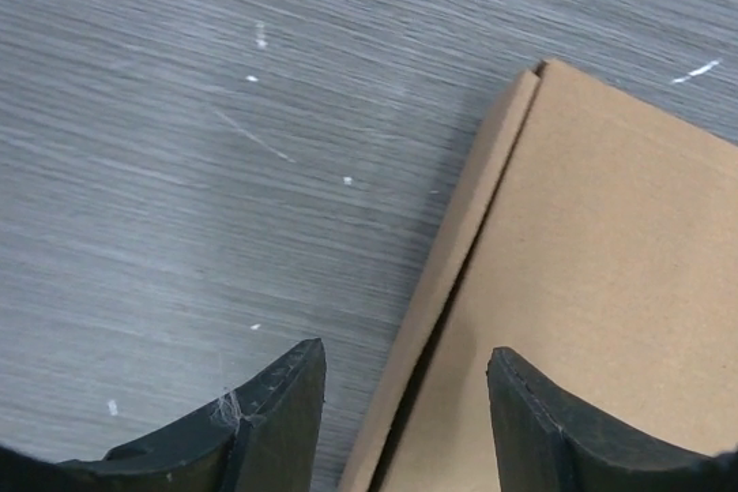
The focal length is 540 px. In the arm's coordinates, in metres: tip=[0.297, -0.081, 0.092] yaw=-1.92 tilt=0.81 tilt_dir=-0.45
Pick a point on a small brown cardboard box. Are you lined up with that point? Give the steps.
Small brown cardboard box: at (661, 267)
Where the gripper would land if lowered straight down: (382, 315)
Gap right in the picture ~ 0.086 m
Gap up in the picture ~ 0.023 m
Picture right, in the arm's axes = (cos(yaw), sin(yaw)) = (cos(-1.92), sin(-1.92)) = (-0.342, -0.940)
Picture up, in the arm's axes = (-sin(yaw), cos(yaw)) = (0.940, -0.342)
Move = gap right * picture right + gap up * picture up = 0.086 * (-0.342, -0.940) + 0.023 * (0.940, -0.342) = (-0.008, -0.089) m
Goal = tip + move = (0.297, -0.081) + (-0.008, -0.089) = (0.289, -0.170) m
Length of the move = sqrt((-0.008)**2 + (-0.089)**2) = 0.089 m
Lined up (within 0.02 m)? 0.089 >= 0.02, so no
